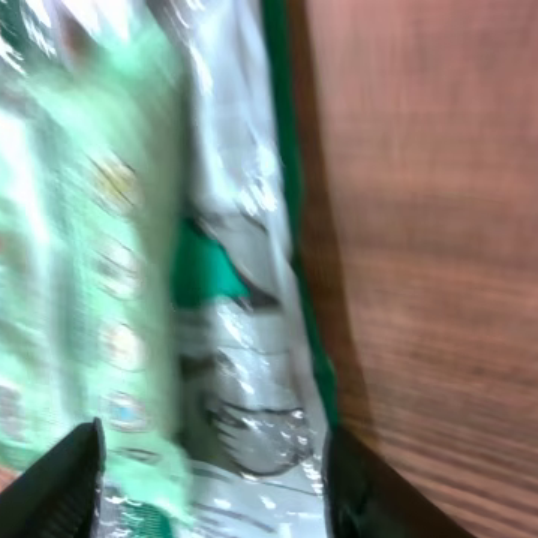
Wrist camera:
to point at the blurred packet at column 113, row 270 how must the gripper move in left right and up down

2.3 centimetres left / 2.3 centimetres up

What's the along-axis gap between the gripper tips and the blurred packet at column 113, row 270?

3.2 centimetres

